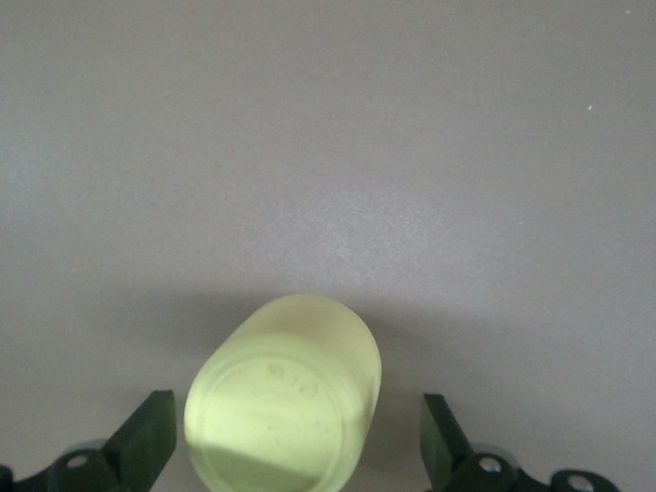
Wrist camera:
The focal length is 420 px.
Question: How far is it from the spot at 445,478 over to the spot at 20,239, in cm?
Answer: 23.4

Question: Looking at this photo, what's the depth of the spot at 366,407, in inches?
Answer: 5.1

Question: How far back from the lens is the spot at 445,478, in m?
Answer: 0.114

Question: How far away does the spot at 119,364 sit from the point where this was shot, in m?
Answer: 0.213

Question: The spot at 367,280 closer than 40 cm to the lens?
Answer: Yes

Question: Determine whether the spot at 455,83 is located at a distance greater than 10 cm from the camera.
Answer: Yes

